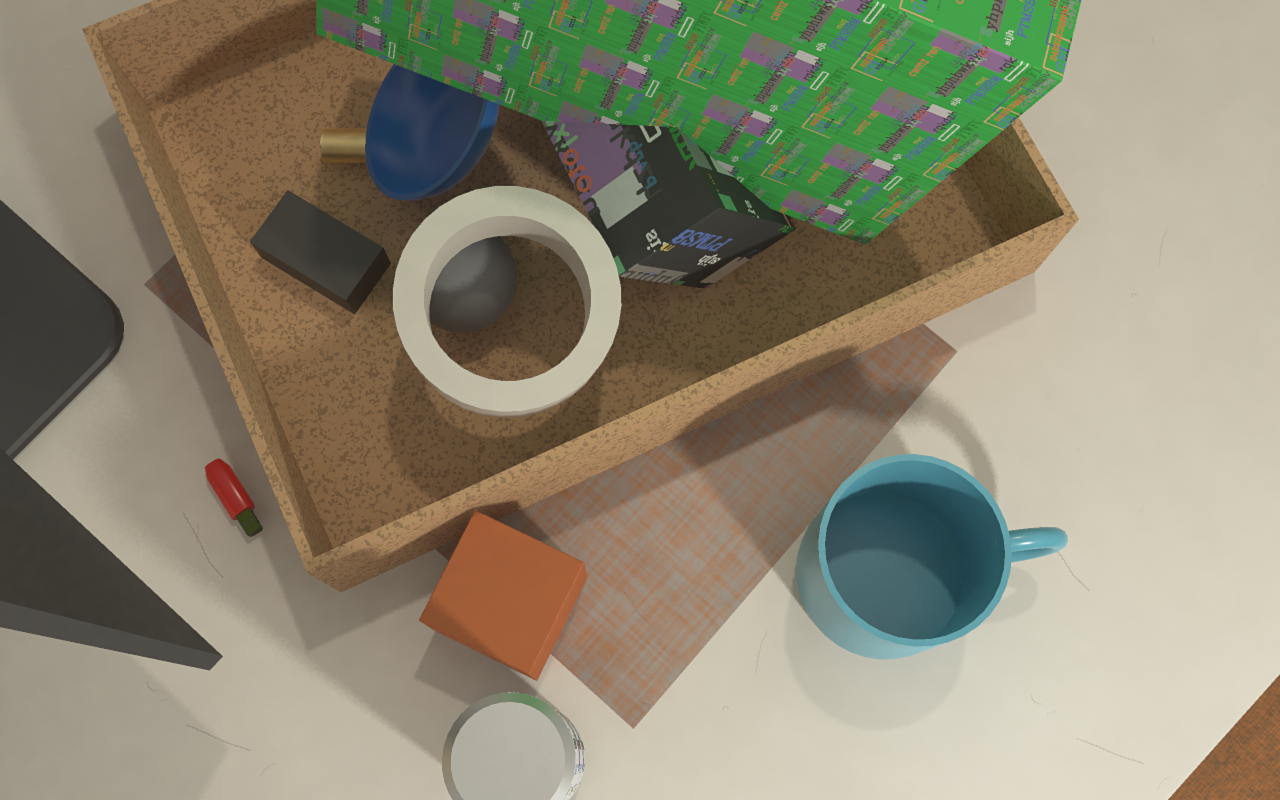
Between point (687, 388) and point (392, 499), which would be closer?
point (687, 388)

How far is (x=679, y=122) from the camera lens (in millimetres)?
627

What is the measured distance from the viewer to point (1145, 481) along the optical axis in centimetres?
70.7

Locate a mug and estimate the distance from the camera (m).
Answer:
[910, 557], 0.692 m

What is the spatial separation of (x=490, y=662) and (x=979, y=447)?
273mm

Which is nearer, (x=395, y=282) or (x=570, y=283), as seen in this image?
(x=395, y=282)

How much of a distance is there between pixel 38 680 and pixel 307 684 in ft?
0.435

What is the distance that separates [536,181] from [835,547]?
0.827ft

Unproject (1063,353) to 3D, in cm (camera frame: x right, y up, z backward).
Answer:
(22.3, 2.5, -72.4)

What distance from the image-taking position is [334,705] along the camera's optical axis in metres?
0.675

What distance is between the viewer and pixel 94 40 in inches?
26.86

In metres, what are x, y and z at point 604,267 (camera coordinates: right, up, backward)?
(-0.016, 0.061, -0.630)

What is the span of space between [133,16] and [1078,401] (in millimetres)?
520

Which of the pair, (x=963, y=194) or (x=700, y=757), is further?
(x=963, y=194)

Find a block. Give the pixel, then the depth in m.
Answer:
(321, 252), 0.706 m

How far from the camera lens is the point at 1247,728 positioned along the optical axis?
145.3 centimetres

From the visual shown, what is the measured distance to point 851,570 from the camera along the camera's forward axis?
69.0 centimetres

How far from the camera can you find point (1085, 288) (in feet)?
2.407

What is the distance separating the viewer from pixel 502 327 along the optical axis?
0.722 metres
